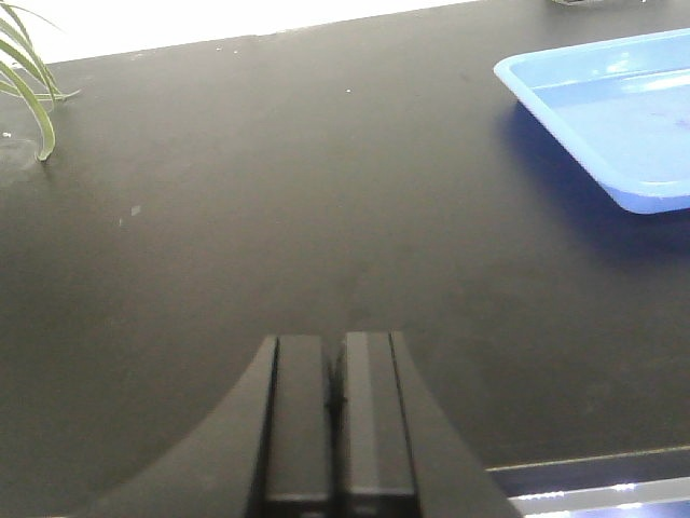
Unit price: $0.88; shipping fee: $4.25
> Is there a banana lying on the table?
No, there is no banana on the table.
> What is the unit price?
The unit price is $0.88.
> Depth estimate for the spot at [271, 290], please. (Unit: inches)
approximately 12.9 inches
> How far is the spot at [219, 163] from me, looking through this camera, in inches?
approximately 18.7 inches
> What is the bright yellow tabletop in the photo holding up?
The tabletop is actually dark, not bright yellow, and it holds a shallow tray.
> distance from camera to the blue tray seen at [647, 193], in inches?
approximately 12.6 inches
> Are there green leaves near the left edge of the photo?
Yes, some long, thin green leaves hang in at the upper left.
